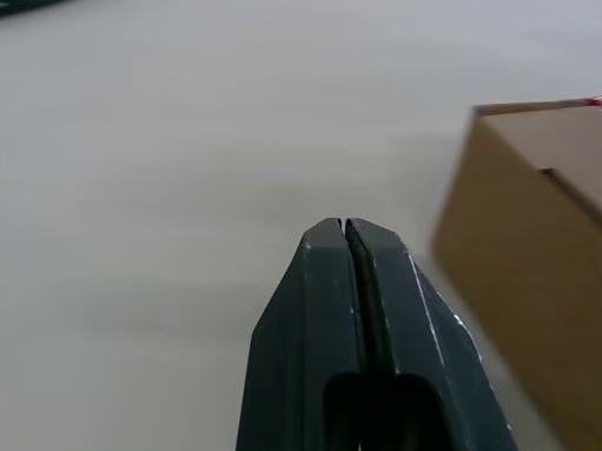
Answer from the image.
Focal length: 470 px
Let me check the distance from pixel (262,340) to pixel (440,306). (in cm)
about 2.6cm

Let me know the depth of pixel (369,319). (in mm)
about 66mm

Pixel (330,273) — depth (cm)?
about 7.0cm

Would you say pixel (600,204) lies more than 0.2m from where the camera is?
no

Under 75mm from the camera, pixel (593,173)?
no

